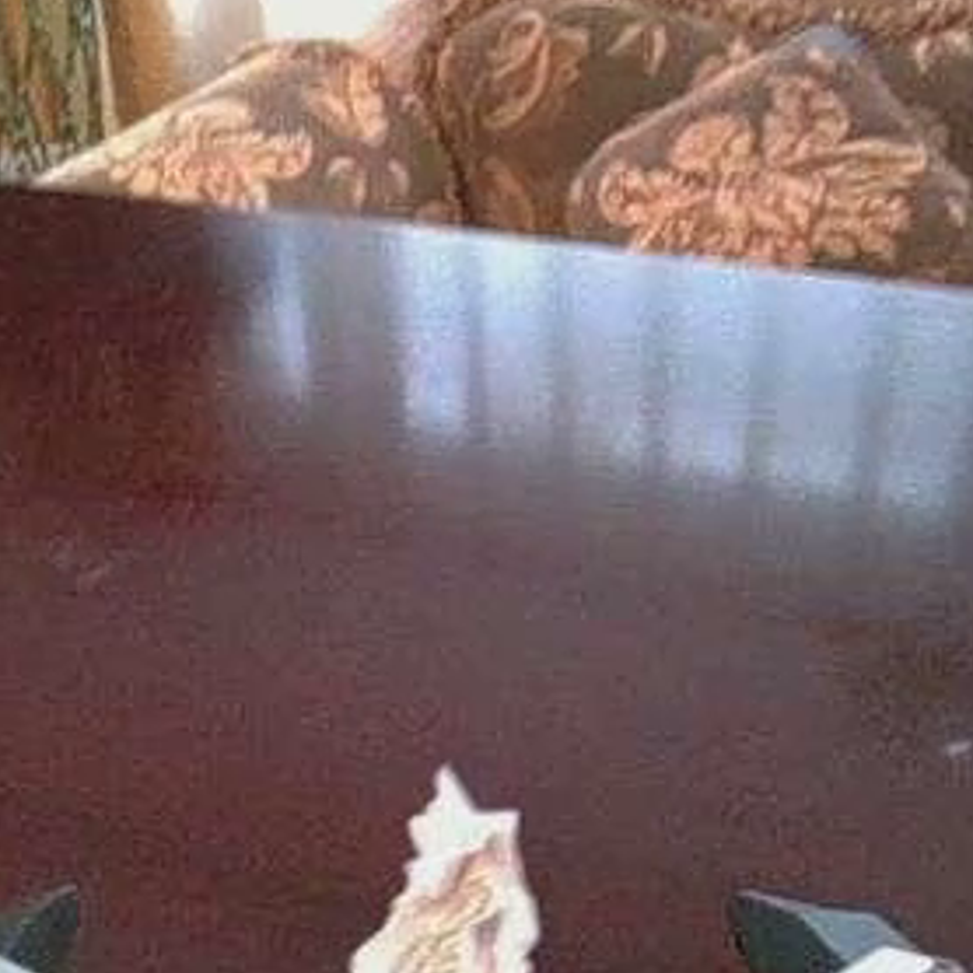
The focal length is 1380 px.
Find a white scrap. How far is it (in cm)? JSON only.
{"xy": [439, 925], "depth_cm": 25.7}
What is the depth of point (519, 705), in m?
0.307
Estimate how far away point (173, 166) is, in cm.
130.5
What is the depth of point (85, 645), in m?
0.337
